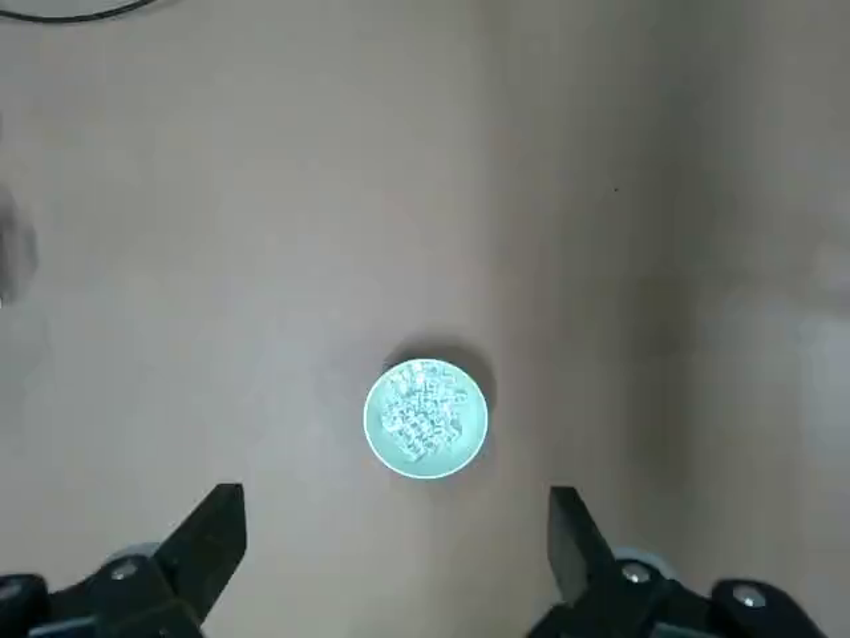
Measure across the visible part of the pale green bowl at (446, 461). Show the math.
Real size ≈ 13.7 cm
Opposite edges: (364, 419), (488, 419)
Apparent size = 488 − 364 = 124 px
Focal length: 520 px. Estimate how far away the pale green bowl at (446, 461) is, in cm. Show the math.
Distance from the camera = focal length × real size ÷ apparent size = 520 × 13.7 ÷ 124 = 57.5 cm
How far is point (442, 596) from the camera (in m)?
0.65
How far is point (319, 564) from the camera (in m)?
0.64
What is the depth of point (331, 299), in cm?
59.8
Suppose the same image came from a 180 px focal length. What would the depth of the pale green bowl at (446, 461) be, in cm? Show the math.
Distance from the camera = focal length × real size ÷ apparent size = 180 × 13.7 ÷ 124 = 19.9 cm
